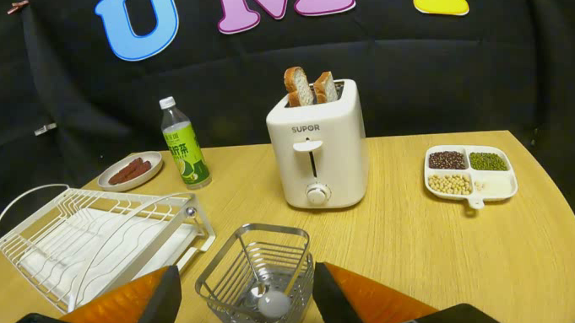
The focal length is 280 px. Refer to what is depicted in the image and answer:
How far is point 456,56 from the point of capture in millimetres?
534

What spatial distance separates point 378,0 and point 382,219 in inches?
21.11

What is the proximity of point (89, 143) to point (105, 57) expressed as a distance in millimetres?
427

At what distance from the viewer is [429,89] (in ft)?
1.93

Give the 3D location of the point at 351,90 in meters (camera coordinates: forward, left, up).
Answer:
(0.381, -0.095, 0.116)

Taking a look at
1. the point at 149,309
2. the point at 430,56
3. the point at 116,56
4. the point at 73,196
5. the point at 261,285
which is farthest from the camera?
the point at 116,56

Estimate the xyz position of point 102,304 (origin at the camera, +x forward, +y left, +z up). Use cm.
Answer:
(8.0, 7.3, -6.9)

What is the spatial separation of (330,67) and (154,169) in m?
0.50

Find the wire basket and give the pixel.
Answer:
[258,280]

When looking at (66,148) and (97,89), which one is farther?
(66,148)

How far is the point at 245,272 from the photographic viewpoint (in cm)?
25.3

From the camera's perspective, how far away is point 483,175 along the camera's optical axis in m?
0.34

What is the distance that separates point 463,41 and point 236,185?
657 millimetres

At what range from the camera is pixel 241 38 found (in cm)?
60.2

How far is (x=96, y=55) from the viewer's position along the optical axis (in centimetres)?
68.8

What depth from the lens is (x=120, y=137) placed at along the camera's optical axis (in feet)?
2.82

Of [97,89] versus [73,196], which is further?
[97,89]

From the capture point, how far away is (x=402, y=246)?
0.949ft
